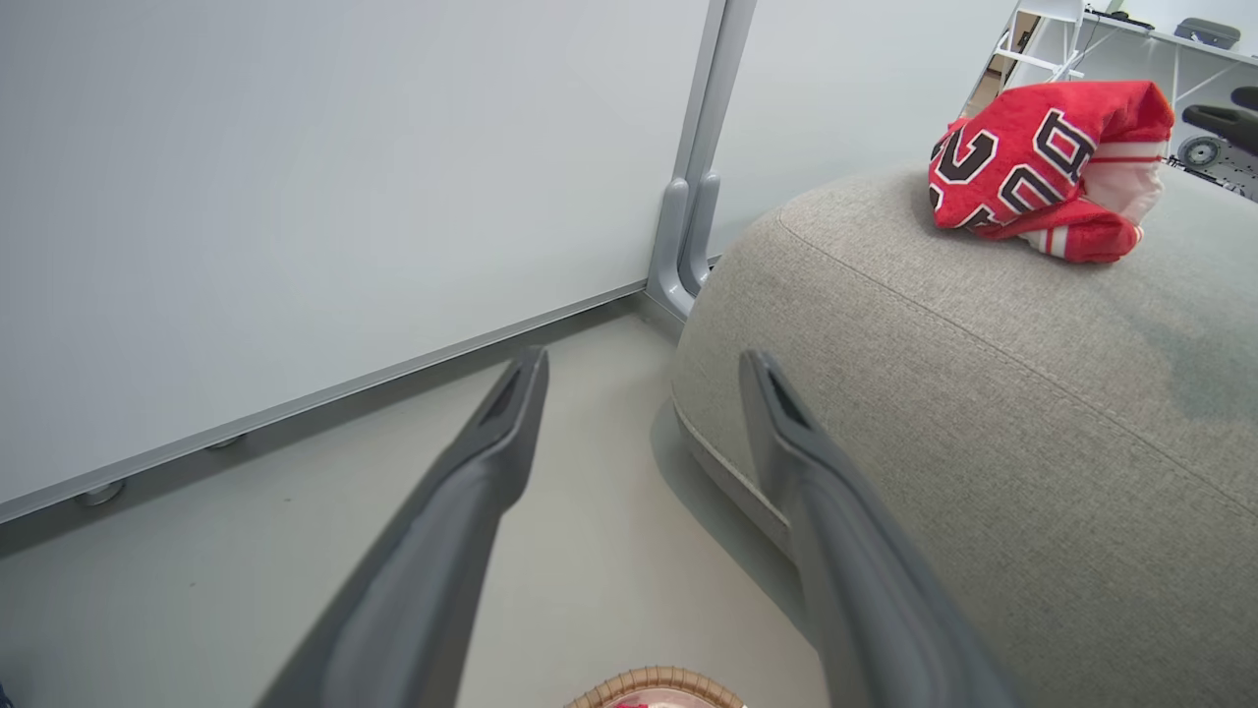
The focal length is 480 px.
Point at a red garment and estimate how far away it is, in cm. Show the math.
Location: (1042, 165)
Edge pixels: (1051, 84), (1051, 254)
Span in the image = 254 - 84 = 170 px
Actual span: about 11.3 cm
Depth = focal length * actual span / span in the image = 480 * 11.3 / 170 = 31.9 cm
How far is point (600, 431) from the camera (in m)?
0.60
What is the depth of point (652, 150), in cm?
59.9
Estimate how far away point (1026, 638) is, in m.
0.28
